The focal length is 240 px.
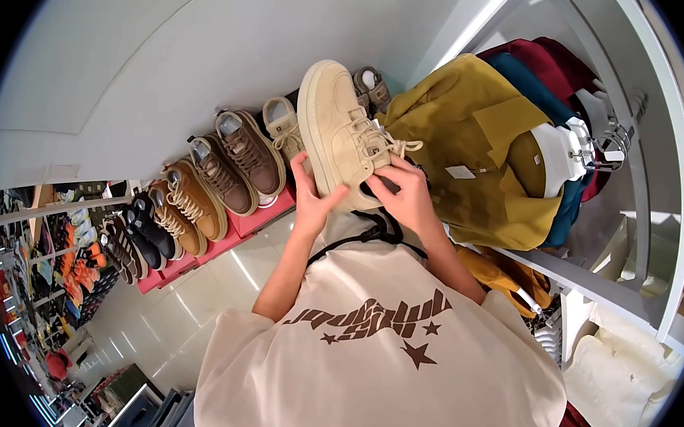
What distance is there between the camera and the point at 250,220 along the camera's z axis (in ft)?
2.19

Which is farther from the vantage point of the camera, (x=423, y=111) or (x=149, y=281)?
(x=149, y=281)

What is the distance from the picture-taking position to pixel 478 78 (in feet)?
0.95

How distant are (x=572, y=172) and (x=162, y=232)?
3.328 ft

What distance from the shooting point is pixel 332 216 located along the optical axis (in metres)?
0.60

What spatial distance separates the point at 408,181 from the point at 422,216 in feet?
0.20

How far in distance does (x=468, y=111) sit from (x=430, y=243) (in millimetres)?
268

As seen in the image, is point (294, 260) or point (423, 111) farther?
point (423, 111)

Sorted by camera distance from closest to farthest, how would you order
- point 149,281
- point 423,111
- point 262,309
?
point 262,309
point 423,111
point 149,281

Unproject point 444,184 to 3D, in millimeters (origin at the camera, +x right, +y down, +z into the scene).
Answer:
(356, -101, 779)

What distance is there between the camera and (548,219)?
32.1 cm

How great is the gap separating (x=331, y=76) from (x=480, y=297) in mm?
480

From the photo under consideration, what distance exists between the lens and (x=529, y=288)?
75.2 cm

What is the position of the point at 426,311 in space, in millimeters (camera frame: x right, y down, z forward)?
(113, 132, 288)

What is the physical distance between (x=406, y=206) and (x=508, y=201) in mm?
210

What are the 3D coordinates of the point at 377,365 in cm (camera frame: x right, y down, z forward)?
(3.4, 15.2, 20.4)

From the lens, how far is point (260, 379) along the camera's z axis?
0.20 m

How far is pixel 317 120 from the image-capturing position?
1.124 ft

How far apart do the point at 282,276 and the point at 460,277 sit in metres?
0.34

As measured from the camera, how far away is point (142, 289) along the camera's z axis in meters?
0.71

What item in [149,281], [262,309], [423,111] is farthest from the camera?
[149,281]

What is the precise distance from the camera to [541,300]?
0.69 meters
